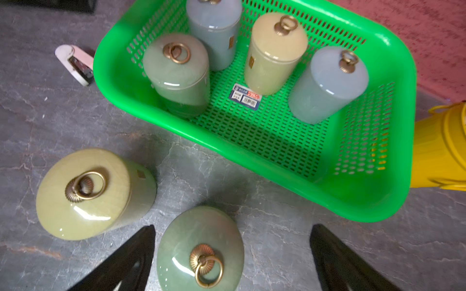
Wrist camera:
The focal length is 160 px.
**The gripper should point straight at the green canister at (202, 249). How far must it move in each in-plane direction?**
Left 2.5 centimetres, down 5.3 centimetres.

**How far does the hand need to go straight ahead to be even with the green canister at (202, 249)?**
~2.5 centimetres.

**Would a 2 centimetres advance of the TCP along its approach vector fall short of the olive canister at (83, 194)?**
Yes.

**is the olive canister at (83, 194) left of the jaws**
Yes.

